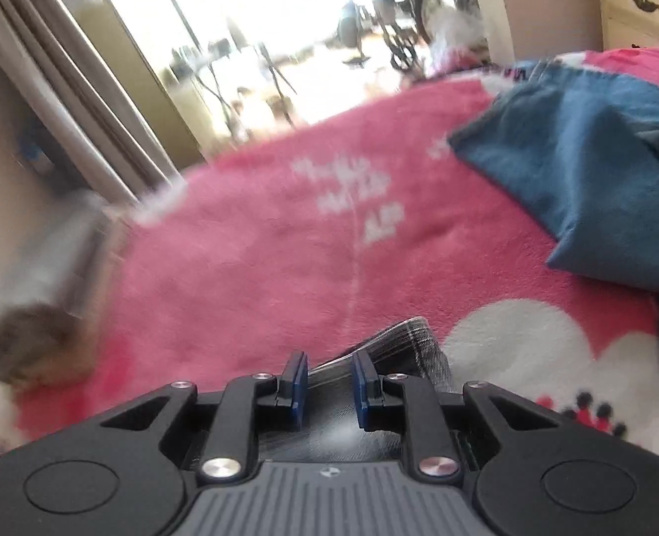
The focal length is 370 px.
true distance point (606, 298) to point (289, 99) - 214.1 centimeters
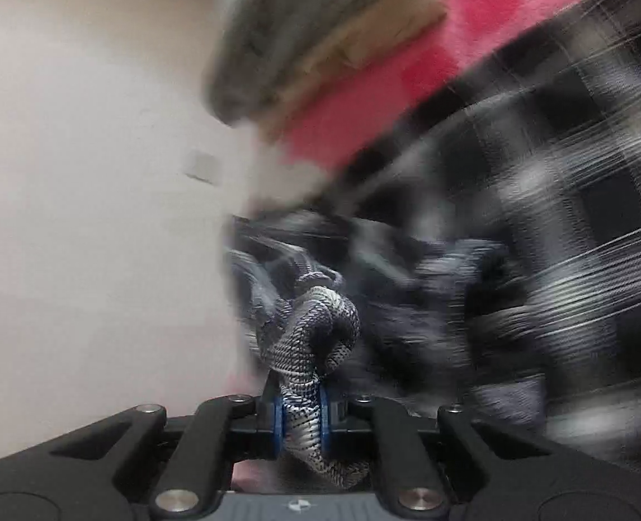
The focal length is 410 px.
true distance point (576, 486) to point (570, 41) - 18.5 centimeters
